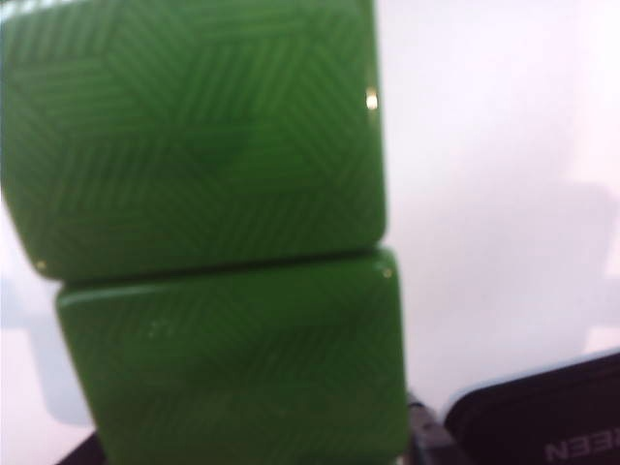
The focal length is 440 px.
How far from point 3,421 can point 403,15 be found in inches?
5.47

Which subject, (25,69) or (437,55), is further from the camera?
(437,55)

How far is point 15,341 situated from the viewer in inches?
4.24

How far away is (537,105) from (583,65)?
0.44 inches

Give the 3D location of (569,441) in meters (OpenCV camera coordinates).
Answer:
(0.065, 0.054, 0.114)

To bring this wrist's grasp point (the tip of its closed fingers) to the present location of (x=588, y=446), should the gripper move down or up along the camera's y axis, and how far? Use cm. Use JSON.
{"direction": "down", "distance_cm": 1.8}

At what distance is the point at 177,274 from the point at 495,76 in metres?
0.073

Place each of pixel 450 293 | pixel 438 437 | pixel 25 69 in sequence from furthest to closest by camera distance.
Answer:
pixel 450 293 → pixel 438 437 → pixel 25 69

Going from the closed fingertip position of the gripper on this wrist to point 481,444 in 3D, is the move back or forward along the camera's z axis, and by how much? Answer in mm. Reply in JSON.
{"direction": "forward", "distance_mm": 19}

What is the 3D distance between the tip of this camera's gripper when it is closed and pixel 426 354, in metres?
0.040

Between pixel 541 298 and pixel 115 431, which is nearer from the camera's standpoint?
pixel 115 431

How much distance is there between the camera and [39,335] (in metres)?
0.107

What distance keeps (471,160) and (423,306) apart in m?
0.036

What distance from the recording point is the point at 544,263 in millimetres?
102

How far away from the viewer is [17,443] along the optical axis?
0.118m

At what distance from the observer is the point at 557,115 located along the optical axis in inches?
3.58

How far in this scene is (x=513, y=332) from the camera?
0.108 m

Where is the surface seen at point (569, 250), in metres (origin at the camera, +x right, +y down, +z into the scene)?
(0.057, 0.004, 0.101)

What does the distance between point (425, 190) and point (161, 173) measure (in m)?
0.063

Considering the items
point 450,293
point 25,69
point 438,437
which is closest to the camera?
point 25,69

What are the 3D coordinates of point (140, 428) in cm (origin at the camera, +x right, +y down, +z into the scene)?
(-2.4, 2.7, 6.0)

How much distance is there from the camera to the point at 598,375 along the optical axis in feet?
0.352

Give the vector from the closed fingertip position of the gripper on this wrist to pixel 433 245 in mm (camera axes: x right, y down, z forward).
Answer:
(36, -35, 5)

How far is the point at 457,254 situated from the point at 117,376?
7.4 centimetres

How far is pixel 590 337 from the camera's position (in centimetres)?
10.9

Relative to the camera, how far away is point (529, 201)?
0.097 m
